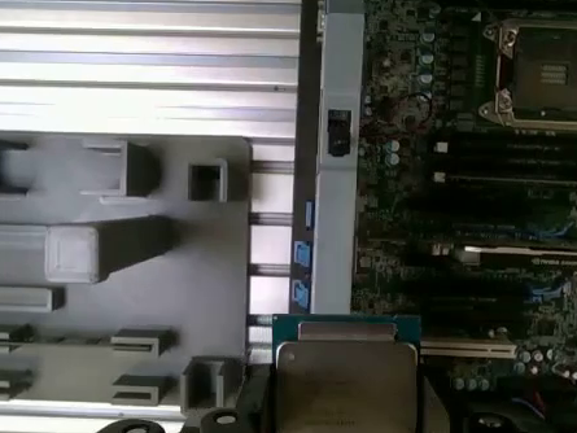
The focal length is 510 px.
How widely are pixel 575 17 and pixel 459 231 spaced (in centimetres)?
17.2

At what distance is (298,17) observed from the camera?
0.386 metres

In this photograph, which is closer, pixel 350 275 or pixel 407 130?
pixel 350 275

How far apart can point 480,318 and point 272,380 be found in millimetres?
259

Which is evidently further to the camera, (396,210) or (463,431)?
(396,210)

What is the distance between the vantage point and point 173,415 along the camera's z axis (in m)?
0.401

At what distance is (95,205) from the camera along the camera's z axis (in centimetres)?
39.4

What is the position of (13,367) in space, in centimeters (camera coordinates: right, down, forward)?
(-21.3, 11.8, 40.0)

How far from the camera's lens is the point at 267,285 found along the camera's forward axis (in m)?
0.396

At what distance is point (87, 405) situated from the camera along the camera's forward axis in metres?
0.409

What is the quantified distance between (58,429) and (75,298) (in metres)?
0.111

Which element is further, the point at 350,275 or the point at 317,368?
the point at 350,275

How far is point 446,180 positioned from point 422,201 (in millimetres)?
23

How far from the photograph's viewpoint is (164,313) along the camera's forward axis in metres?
0.394

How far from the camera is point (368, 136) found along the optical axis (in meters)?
0.364

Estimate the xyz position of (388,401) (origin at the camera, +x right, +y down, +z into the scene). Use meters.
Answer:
(0.030, 0.056, 0.152)

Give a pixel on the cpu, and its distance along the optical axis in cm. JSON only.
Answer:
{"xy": [344, 402], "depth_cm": 15.3}

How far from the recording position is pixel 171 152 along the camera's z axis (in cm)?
39.1
